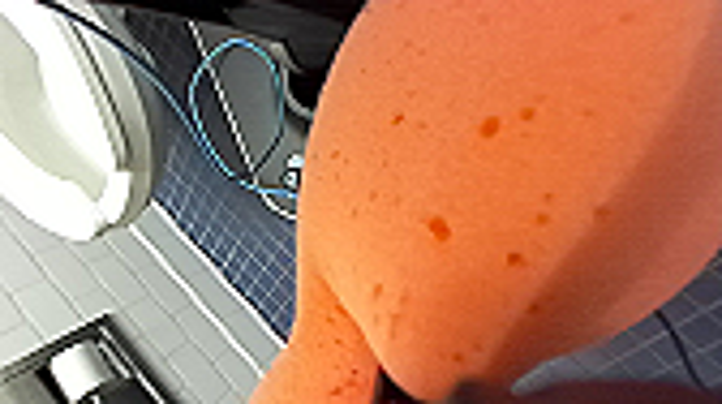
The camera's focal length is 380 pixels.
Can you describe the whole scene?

A large, smooth orange shape with darker spots fills much of the view, close to the camera. Behind it are blue and pale grey surfaces marked with grid lines, and a light blue cable that curls into a loop. A rounded white object sits at the upper left, and a dark-edged box or tray with something white in it is at the lower left.

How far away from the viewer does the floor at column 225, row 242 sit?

About 1015mm

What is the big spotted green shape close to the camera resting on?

The big spotted shape is orange, not green.

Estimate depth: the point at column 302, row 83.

About 430mm

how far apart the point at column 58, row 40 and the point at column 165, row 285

About 685mm

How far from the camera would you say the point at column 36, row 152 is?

About 629mm

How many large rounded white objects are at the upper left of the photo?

One

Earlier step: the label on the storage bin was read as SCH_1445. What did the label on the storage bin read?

SCH_1445

